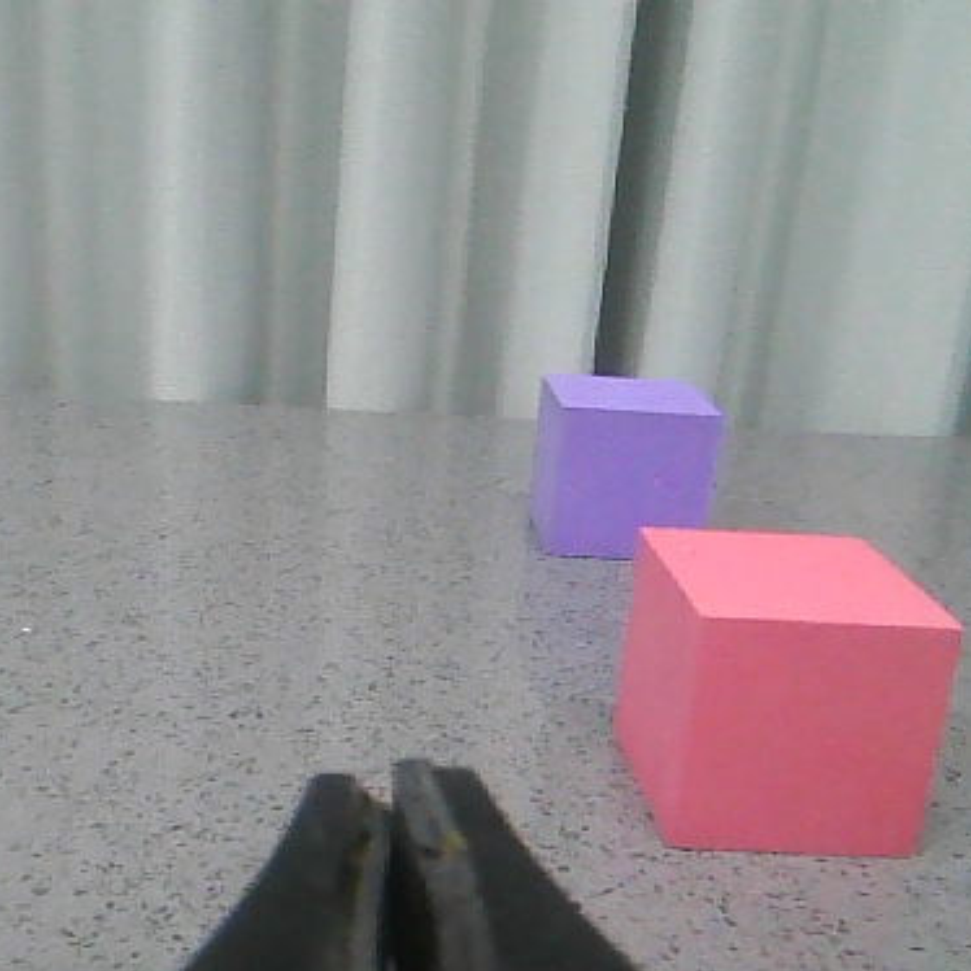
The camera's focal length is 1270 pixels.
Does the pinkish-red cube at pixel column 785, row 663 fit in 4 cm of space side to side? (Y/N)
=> N.
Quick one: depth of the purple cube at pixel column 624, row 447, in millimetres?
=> It's roughly 481 mm from the lens.
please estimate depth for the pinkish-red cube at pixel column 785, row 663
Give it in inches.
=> Estimated at 11.3 in.
